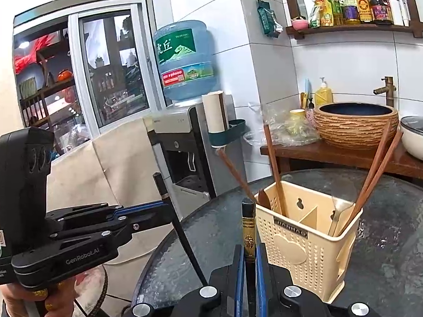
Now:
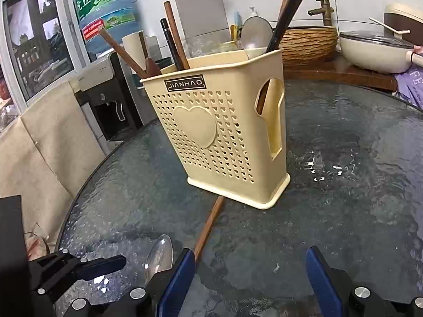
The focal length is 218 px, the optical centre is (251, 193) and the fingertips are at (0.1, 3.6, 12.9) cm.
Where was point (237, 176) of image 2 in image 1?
[310, 285]
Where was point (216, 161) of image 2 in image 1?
[298, 272]
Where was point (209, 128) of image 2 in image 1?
[300, 257]
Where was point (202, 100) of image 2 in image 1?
[301, 242]
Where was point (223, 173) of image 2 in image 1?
[300, 279]
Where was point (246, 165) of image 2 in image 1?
[319, 282]
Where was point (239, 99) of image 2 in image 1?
[328, 255]
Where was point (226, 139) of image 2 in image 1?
[311, 266]
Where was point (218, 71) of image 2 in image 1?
[319, 236]
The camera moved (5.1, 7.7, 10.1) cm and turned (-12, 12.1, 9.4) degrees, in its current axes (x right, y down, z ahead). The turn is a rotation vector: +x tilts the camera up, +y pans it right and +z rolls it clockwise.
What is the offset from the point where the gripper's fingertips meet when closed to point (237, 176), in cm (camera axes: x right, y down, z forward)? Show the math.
Match in image 1: (310, 285)
Lens distortion: too large to triangulate
Depth ~ 22.4 cm
Right of the camera = (x - centre x) * depth / focal length = (237 - 251) * 22.4 / 218 = -1.4 cm
Down from the camera = (y - centre y) * depth / focal length = (176 - 193) * 22.4 / 218 = -1.7 cm
Offset = (right, down, depth) - fingertips = (-1.4, -1.7, 22.4) - (0.1, 3.6, 12.9) = (-1.5, -5.3, 9.5) cm
Between the fingers? no
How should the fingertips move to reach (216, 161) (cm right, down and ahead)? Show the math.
Match in image 1: (298, 272)
Lens distortion: too large to triangulate
Depth ~ 22.5 cm
Right of the camera = (x - centre x) * depth / focal length = (216 - 251) * 22.5 / 218 = -3.6 cm
Down from the camera = (y - centre y) * depth / focal length = (161 - 193) * 22.5 / 218 = -3.3 cm
Offset = (right, down, depth) - fingertips = (-3.6, -3.3, 22.5) - (0.1, 3.6, 12.9) = (-3.7, -6.9, 9.6) cm
Between the fingers? no
